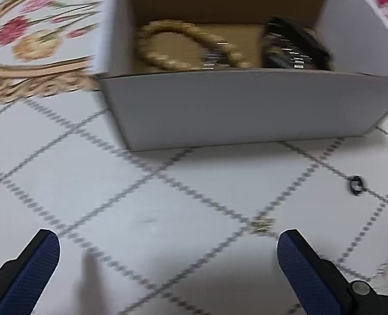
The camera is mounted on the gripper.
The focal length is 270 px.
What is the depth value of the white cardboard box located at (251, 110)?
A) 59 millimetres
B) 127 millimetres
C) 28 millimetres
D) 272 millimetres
B

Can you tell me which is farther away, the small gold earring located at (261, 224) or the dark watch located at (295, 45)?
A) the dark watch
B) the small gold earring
A

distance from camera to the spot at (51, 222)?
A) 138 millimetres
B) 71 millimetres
A

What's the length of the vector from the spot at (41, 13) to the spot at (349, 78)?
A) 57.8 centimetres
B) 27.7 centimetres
B

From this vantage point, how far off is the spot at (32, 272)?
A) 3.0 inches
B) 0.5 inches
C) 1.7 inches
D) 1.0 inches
A

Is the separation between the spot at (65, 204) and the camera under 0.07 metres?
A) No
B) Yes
A

